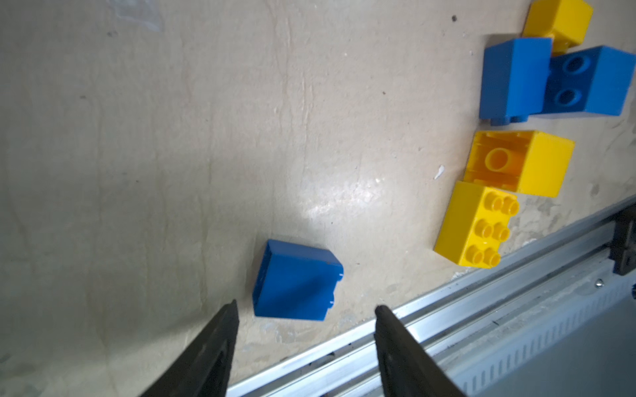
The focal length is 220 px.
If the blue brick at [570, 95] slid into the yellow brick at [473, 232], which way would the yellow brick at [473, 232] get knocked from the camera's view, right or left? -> left
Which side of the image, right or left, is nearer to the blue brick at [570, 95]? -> right
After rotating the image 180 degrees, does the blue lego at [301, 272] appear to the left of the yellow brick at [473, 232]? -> no
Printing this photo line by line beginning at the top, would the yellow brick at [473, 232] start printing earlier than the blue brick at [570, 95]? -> no
